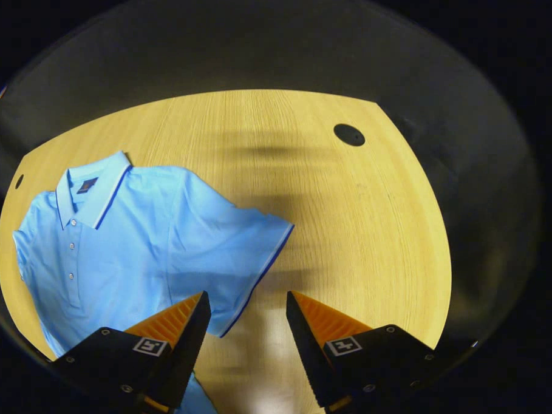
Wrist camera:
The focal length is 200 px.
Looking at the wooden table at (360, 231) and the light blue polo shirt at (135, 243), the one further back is the wooden table.
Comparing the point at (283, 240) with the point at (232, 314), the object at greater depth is the point at (283, 240).
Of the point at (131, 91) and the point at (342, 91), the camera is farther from the point at (342, 91).
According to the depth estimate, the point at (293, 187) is 21.5 centimetres from the camera.
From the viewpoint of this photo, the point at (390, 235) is 20.6 centimetres away.
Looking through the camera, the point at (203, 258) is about 16.9 centimetres away.
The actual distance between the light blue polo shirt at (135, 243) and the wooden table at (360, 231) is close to 24.0 centimetres.
